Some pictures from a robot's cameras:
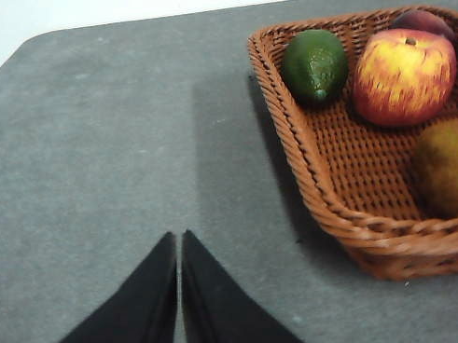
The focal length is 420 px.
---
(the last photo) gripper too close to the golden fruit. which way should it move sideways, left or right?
left
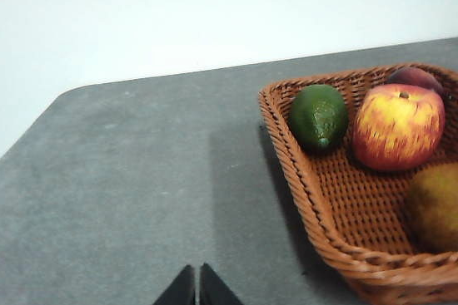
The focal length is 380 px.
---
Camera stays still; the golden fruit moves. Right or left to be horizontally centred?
left
